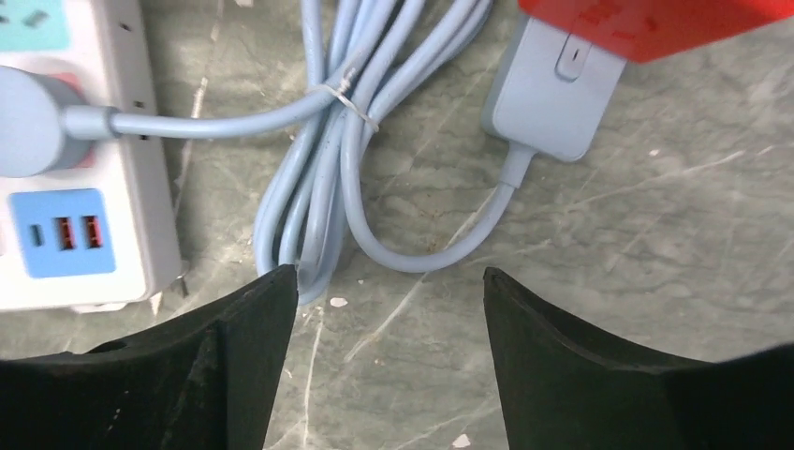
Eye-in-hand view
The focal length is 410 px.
Hooking the grey adapter at (553, 94) and towing it rightward across the picture would take it which way, toward the centre or away from the centre? Return JSON.
Answer:
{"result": "away from the centre"}
Asked which side of the grey adapter at (553, 94) the strip at (131, 216) is on, which answer would be the truth, left or right? Return JSON.
Answer:
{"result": "left"}
With scissors working up from the picture's bottom, which of the grey adapter at (553, 94) or the strip at (131, 216) do they reach first? Return JSON.
Answer:
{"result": "the strip"}
